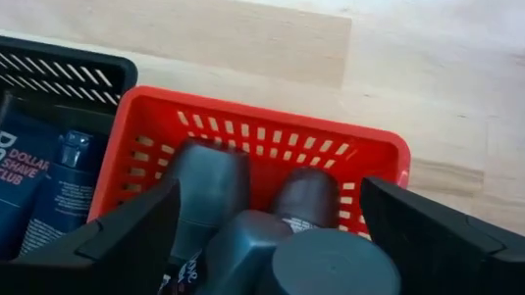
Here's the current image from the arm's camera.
Is the grey oval mini bottles at (215, 186) positioned less than 5.7cm from the arm's fingertips? Reply YES or NO.
=> YES
